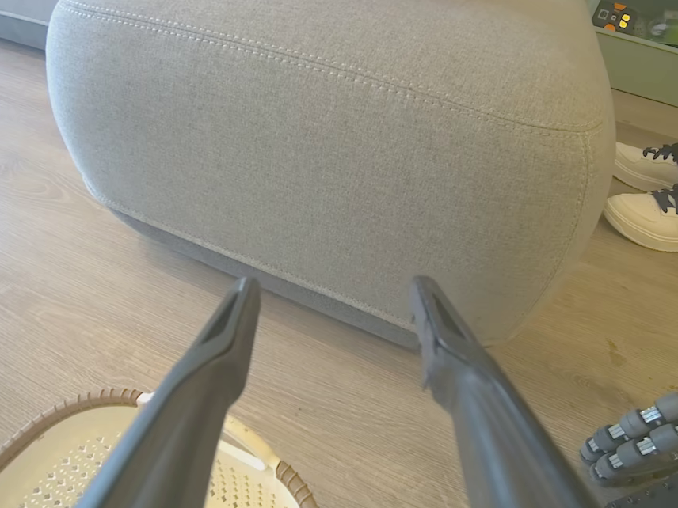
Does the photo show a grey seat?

yes

